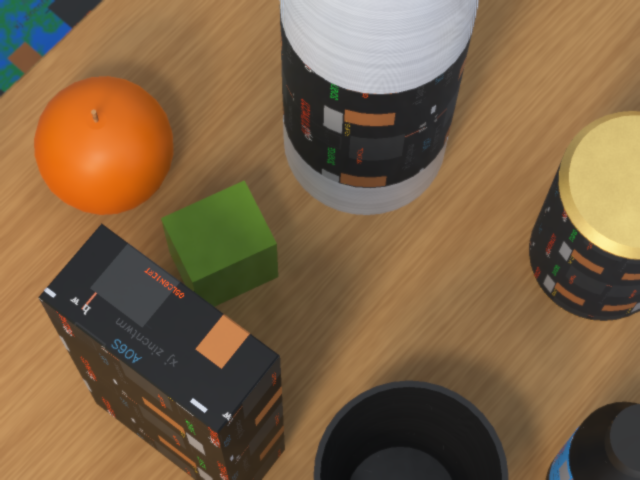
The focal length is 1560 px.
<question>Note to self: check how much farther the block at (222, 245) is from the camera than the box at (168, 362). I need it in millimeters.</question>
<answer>156 millimetres.</answer>
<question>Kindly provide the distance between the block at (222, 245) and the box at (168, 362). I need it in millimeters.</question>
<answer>163 millimetres.</answer>
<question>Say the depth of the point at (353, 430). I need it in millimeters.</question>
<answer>740 millimetres.</answer>
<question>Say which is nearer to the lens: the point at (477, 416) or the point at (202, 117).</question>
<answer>The point at (477, 416).</answer>
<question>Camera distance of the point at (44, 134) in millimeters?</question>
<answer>783 millimetres.</answer>
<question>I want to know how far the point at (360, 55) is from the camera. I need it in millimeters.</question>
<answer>650 millimetres.</answer>
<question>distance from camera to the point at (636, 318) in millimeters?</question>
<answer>813 millimetres.</answer>
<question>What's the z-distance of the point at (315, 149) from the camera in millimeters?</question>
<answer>768 millimetres.</answer>
